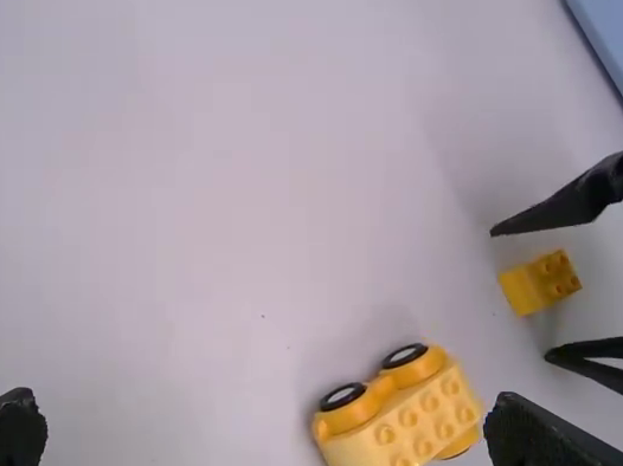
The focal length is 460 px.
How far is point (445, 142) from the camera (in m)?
0.349
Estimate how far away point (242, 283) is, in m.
0.269
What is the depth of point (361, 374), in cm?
27.8
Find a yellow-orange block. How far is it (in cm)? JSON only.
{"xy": [537, 285], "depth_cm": 31.3}
